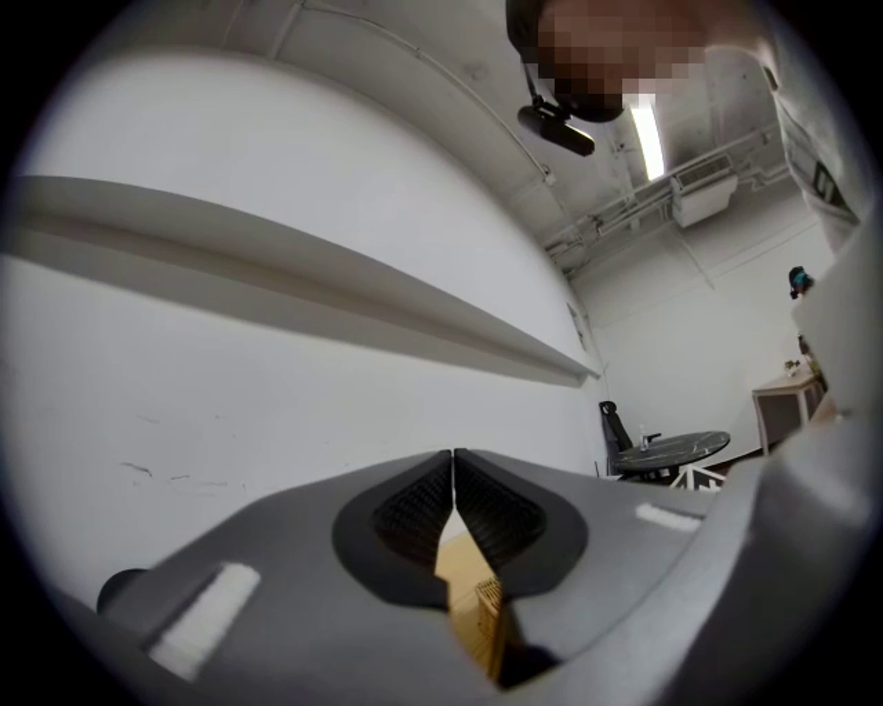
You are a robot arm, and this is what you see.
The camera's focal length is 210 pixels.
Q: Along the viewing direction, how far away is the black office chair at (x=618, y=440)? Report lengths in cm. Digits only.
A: 170.1
